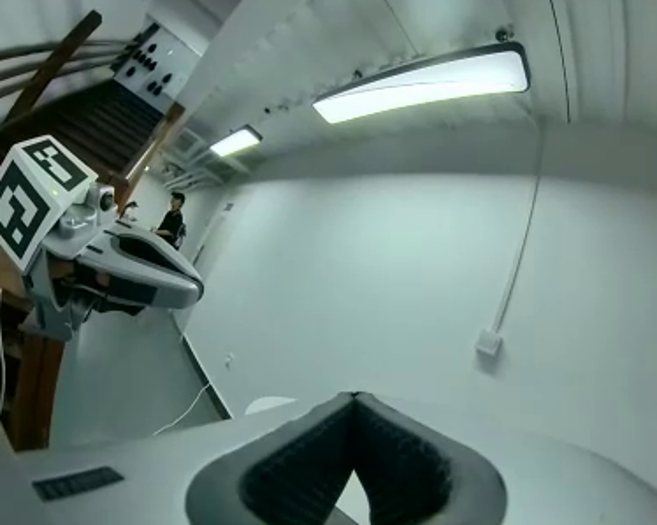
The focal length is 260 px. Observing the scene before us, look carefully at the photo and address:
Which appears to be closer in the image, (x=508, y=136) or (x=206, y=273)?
(x=508, y=136)

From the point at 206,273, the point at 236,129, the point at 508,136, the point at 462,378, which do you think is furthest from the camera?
the point at 206,273

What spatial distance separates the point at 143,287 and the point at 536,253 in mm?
1216

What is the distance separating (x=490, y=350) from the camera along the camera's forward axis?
865mm

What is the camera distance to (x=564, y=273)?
2.570 feet

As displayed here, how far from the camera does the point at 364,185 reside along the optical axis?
182.6 cm

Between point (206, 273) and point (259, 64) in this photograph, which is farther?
point (206, 273)

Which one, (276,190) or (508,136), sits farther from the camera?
(276,190)

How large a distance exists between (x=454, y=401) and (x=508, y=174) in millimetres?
1092

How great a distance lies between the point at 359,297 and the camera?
1458mm

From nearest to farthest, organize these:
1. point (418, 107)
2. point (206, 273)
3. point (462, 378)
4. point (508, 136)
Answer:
1. point (462, 378)
2. point (508, 136)
3. point (418, 107)
4. point (206, 273)

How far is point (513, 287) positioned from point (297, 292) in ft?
4.434

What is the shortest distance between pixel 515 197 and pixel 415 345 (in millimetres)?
838

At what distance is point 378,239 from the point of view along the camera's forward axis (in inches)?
60.28

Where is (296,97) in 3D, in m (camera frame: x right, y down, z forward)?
(-0.270, -1.233, 1.811)

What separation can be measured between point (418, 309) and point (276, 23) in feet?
5.580

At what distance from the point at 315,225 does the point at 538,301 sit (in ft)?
5.191

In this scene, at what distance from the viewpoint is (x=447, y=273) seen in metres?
1.149

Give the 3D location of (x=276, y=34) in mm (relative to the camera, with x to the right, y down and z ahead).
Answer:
(-345, -1336, 1280)

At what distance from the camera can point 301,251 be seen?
202.6 centimetres

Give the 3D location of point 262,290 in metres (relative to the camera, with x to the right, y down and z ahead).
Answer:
(-0.548, 0.232, 2.193)

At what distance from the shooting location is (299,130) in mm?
2366

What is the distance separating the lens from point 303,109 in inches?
78.81
